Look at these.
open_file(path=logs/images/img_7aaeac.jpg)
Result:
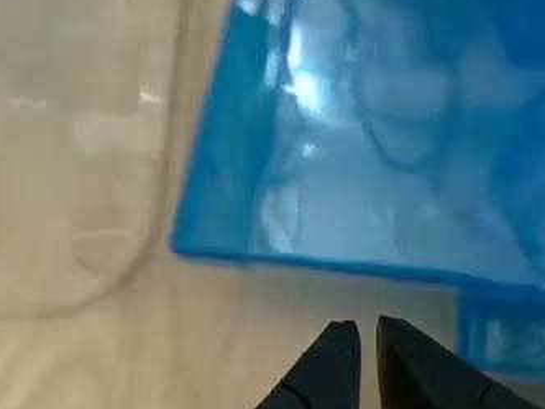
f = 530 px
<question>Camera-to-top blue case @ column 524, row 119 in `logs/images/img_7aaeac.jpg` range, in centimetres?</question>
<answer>13.5</answer>
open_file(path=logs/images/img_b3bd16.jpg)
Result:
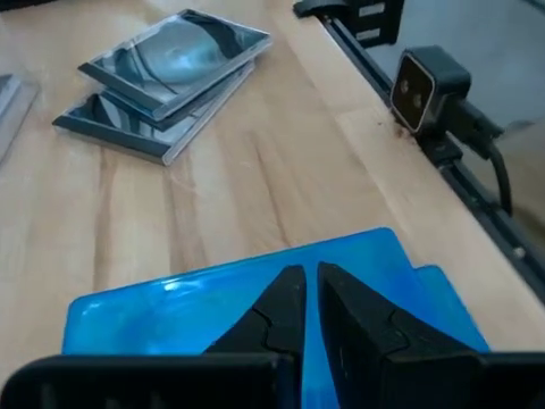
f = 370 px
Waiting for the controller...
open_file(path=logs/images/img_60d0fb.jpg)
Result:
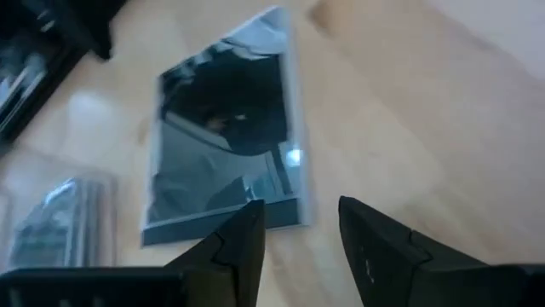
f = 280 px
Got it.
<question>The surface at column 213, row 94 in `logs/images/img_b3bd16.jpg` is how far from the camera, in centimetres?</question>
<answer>31.2</answer>
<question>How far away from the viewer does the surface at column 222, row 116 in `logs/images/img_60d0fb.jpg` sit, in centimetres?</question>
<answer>18.7</answer>
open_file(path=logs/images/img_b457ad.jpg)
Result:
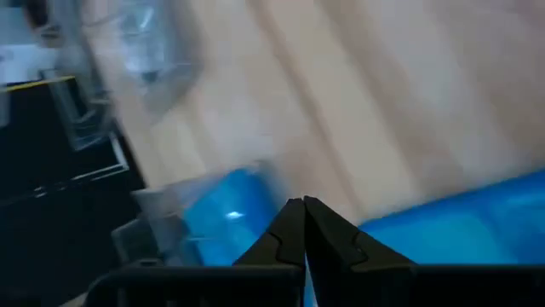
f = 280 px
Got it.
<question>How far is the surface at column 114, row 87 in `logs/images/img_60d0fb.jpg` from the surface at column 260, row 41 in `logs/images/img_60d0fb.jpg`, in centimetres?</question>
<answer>20.3</answer>
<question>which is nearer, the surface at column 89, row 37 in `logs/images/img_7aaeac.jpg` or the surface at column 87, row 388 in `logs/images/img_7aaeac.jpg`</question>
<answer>surface at column 87, row 388 in `logs/images/img_7aaeac.jpg`</answer>
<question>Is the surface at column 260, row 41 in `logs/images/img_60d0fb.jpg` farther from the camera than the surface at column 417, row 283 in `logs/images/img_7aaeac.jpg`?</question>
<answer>yes</answer>
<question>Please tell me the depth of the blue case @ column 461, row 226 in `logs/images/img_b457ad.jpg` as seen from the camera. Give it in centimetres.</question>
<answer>12.6</answer>
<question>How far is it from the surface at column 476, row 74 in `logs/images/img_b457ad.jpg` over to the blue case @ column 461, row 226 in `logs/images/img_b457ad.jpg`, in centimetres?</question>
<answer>6.8</answer>
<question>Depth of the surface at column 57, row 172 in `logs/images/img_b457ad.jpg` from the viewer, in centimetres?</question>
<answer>118.3</answer>
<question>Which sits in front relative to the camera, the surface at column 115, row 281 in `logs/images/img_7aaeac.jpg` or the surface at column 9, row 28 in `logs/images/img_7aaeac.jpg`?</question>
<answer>surface at column 115, row 281 in `logs/images/img_7aaeac.jpg`</answer>
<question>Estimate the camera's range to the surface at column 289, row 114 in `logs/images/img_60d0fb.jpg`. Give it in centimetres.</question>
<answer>15.8</answer>
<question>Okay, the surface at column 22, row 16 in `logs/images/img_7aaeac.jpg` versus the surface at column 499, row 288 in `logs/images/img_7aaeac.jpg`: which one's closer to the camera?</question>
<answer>surface at column 499, row 288 in `logs/images/img_7aaeac.jpg`</answer>
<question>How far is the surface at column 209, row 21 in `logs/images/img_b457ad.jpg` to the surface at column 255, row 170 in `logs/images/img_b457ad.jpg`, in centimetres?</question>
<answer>14.0</answer>
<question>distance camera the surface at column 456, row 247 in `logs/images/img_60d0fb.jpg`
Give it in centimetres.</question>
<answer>10.0</answer>
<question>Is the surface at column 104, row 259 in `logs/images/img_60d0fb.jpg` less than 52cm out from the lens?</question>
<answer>yes</answer>
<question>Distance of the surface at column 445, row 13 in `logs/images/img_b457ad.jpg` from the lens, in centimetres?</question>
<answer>11.5</answer>
